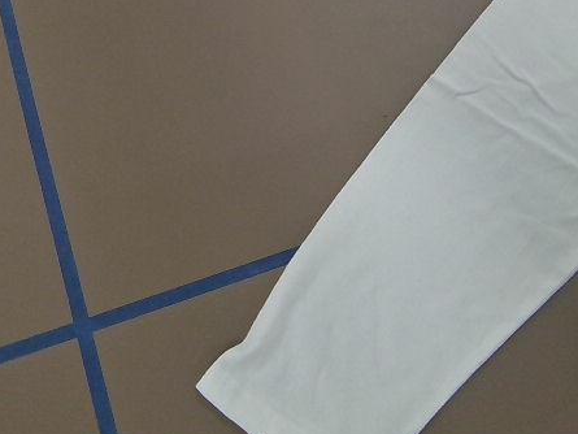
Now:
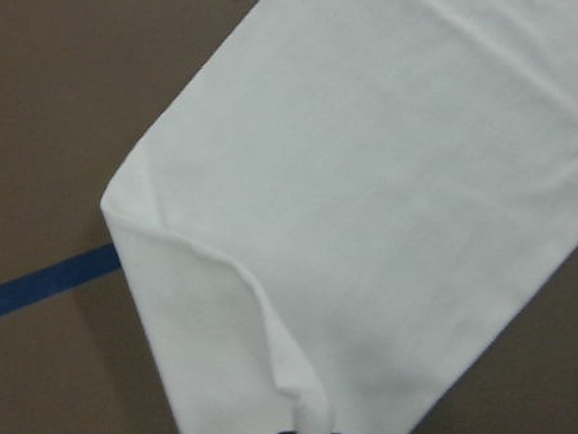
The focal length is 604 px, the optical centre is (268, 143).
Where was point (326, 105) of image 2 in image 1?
[437, 171]
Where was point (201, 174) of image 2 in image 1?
[375, 207]
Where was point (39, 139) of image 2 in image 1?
[296, 190]
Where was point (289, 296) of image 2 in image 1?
[425, 270]
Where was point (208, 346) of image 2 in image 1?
[386, 289]
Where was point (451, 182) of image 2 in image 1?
[513, 212]
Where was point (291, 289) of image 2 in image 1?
[426, 266]
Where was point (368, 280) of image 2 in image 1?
[468, 263]
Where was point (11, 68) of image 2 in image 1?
[281, 157]
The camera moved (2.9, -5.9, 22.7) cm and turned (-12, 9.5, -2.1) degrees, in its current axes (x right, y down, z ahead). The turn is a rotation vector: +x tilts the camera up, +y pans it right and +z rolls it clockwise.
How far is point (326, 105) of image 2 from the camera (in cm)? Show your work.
In image 1: (437, 171)
Lens distortion: small
With the camera's turn undone = (437, 171) rotated by (12, -9.5, 2.1) degrees = (335, 49)
Shift in y = 49 - 105 = -56 px
Pixels from centre = 49 - 143 = -94 px
Depth = (focal length * move down - pixels from centre * move ahead) / shift = (604 * (-5.9) - (-94) * 22.7) / (-56) = (-3563.6 - (-2133.8)) / (-56) = -1429.8 / (-56) = 25.5 cm
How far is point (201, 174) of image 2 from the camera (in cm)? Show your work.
In image 1: (375, 207)
Lens distortion: small
With the camera's turn undone = (375, 207) rotated by (12, -9.5, 2.1) degrees = (273, 82)
Shift in y = 82 - 174 = -92 px
Pixels from centre = 82 - 143 = -61 px
Depth = (focal length * move down - pixels from centre * move ahead) / shift = (604 * (-5.9) - (-61) * 22.7) / (-92) = (-3563.6 - (-1384.7)) / (-92) = -2178.9 / (-92) = 23.7 cm
